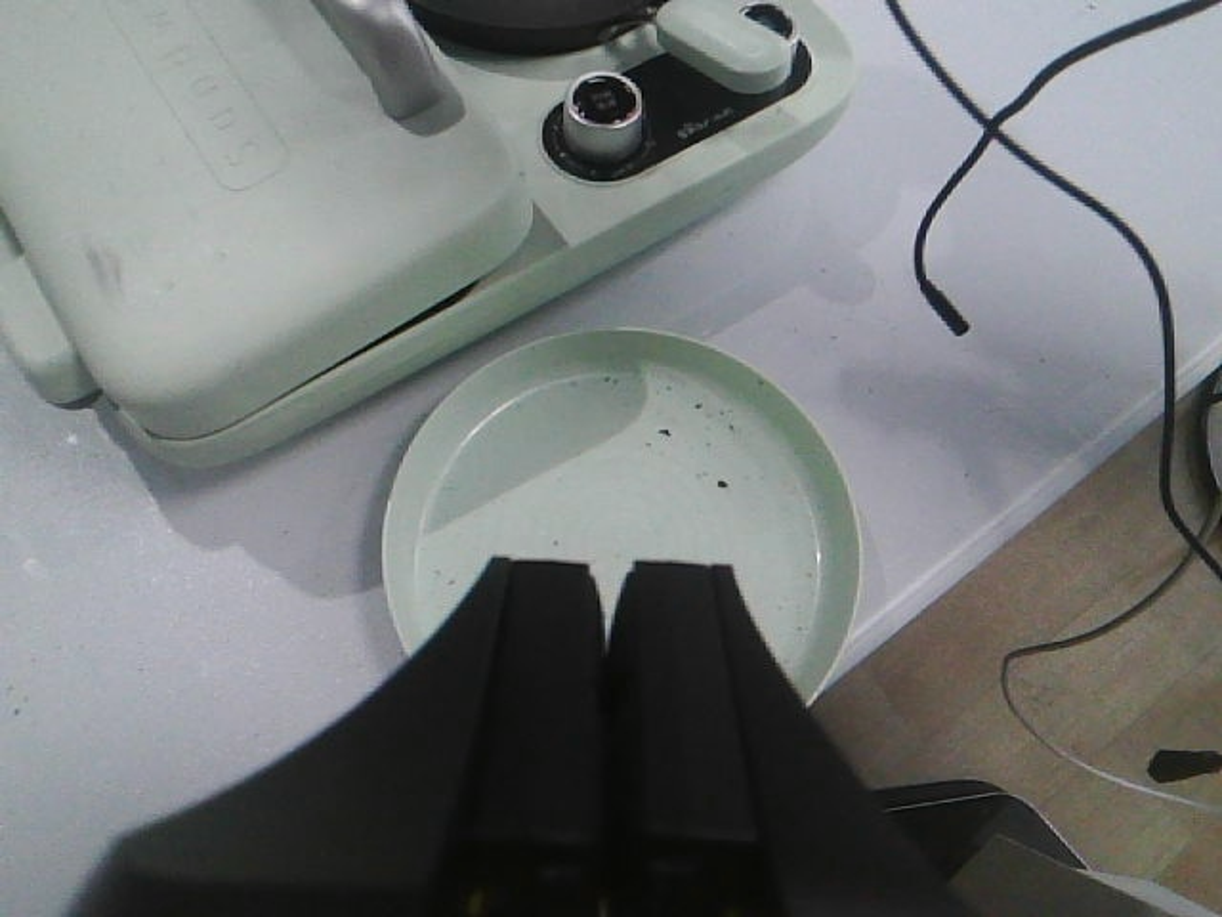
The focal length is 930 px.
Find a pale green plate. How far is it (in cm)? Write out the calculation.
Pixel: (604, 449)
Endpoints: (398, 476), (857, 529)
Size in pixels = √((857 − 398)² + (529 − 476)²) = 462 px
Actual size ≈ 18.3 cm
Depth = focal length × actual size / size in pixels = 930 × 18.3 / 462 = 36.8 cm
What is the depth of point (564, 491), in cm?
38.6
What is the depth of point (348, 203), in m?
0.33
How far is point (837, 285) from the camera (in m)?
0.45
